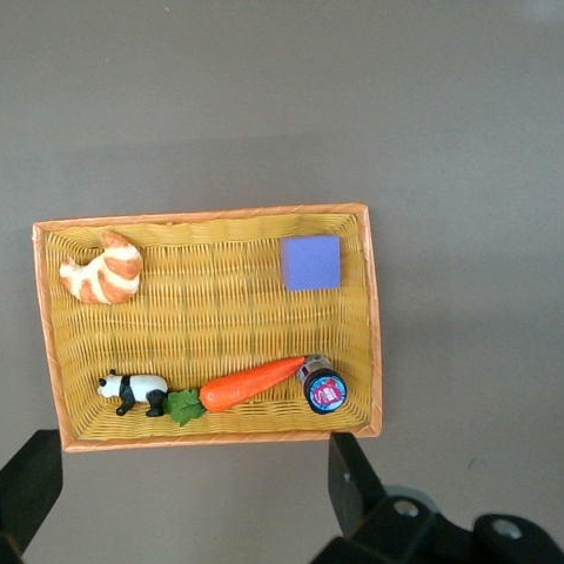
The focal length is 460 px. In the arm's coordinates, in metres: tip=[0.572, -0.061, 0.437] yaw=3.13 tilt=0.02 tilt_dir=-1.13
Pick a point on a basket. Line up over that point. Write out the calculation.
Basket: at (210, 314)
Where the gripper would land: (219, 310)
Gap right in the image: about -0.011 m
Gap up in the image: about -0.005 m
Image right, in the arm's axes = (cos(yaw), sin(yaw)) = (cos(3.13), sin(3.13)) = (-1.000, 0.012)
Image up, in the arm's axes = (-sin(yaw), cos(yaw)) = (-0.012, -1.000)
Move = gap right * image right + gap up * image up = -0.011 * (-1.000, 0.012) + (-0.005) * (-0.012, -1.000) = (0.011, 0.005) m
Target = tip + move = (0.572, -0.061) + (0.011, 0.005) = (0.583, -0.056) m
Distance to move = sqrt(0.011^2 + 0.005^2) = 0.012 m
Already lined up (within 0.02 m)? 0.012 < 0.02, so yes
